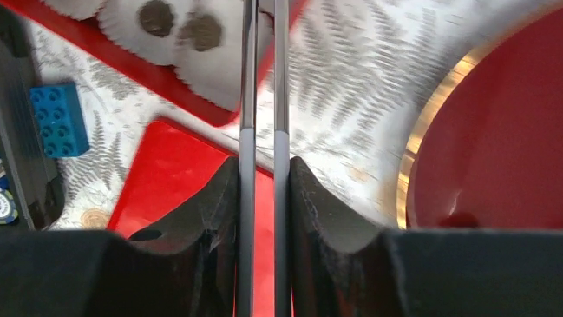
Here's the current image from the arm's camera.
As pictured, is the round red plate seen at (x=521, y=166) to the left or the right of the gripper fingers?
A. left
B. right
B.
Image question: is the blue brick seen at (x=56, y=108) up or down from the round red plate seen at (x=521, y=166)?
A. down
B. up
B.
Using the blue brick seen at (x=56, y=108) as the anchor, say whether the round red plate seen at (x=521, y=166) is right or left of it in the image.
A. left
B. right
B.
Does pushing the gripper 1 inch ahead make its fingertips overshoot the round red plate seen at (x=521, y=166)?
A. Yes
B. No
B.
